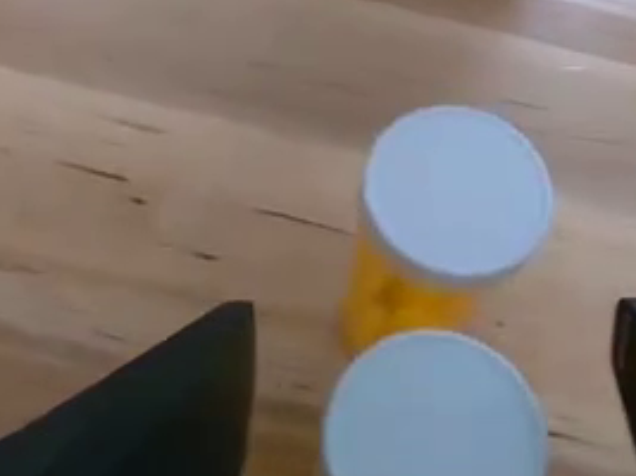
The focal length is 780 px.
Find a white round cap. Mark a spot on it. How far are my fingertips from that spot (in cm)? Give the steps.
Where the fingertips would meet: at (453, 333), depth ≈ 10.9 cm
White round cap: at (434, 439), depth ≈ 8.9 cm
Forward = object depth − fingertip depth = 8.9 − 10.9 = -2.0 cm
Right of the fingertips ≈ -0.4 cm
Down from the fingertips ≈ 0.9 cm
Distance = √(forward² + right² + down²) = √((-2.0)² + (-0.4)² + 0.9²) = 2.2 cm
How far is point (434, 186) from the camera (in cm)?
10.5
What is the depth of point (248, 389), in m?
0.100
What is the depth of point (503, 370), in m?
0.094
